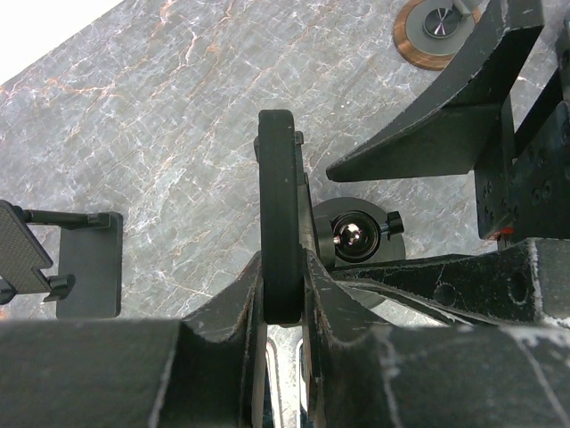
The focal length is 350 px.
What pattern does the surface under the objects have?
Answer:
Marble-like veining
What would the thing seen at column 280, row 196 measure tip to tip?
Answer:
approx. 2.7 inches
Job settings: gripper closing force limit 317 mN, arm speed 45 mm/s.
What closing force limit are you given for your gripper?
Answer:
317 mN
To pick up the thing seen at column 280, row 196, how wide is it across?
Answer:
approx. 0.5 inches
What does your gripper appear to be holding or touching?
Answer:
A narrow black upright piece
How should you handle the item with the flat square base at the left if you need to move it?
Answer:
Grip it firmly and keep it upright
